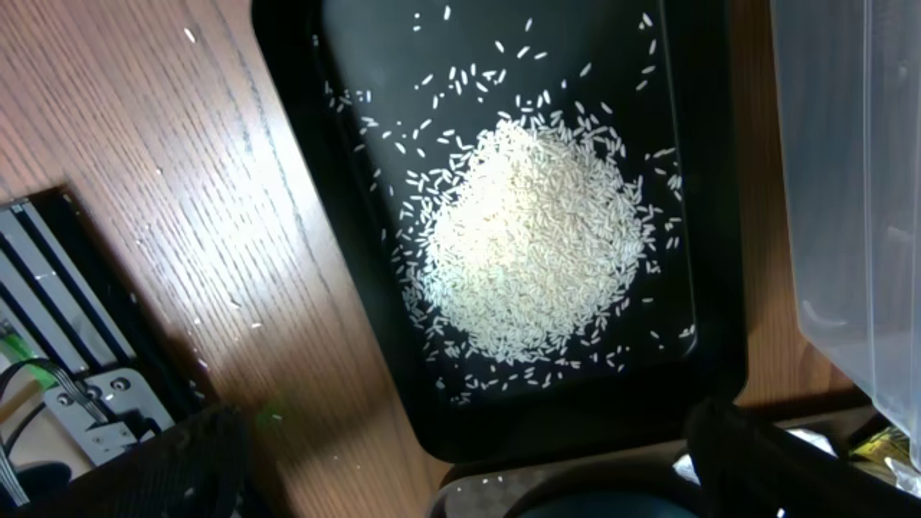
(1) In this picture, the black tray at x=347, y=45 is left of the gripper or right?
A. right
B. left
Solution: B.
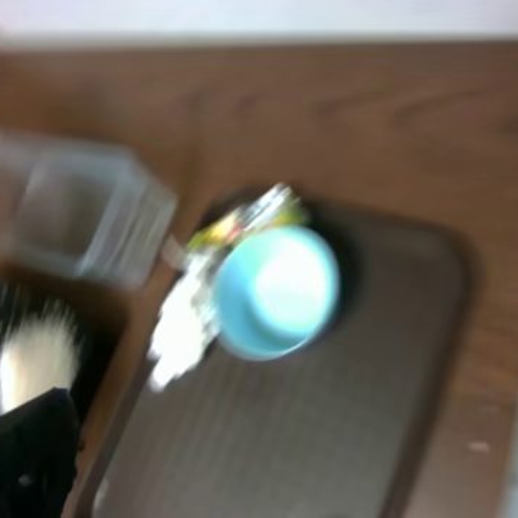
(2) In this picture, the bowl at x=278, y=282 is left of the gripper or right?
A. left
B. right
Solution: A.
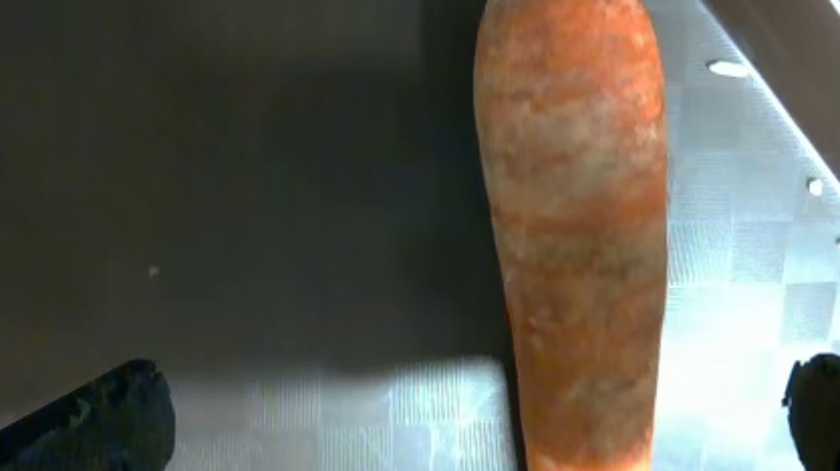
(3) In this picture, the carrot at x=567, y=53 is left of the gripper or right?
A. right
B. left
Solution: A.
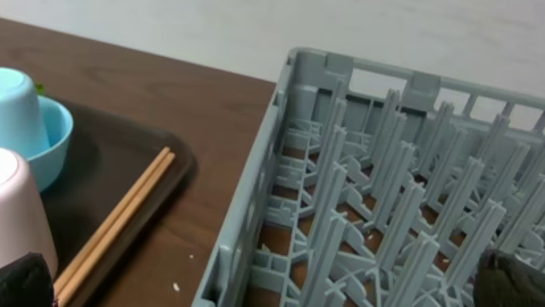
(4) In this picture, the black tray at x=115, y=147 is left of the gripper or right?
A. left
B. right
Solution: A.
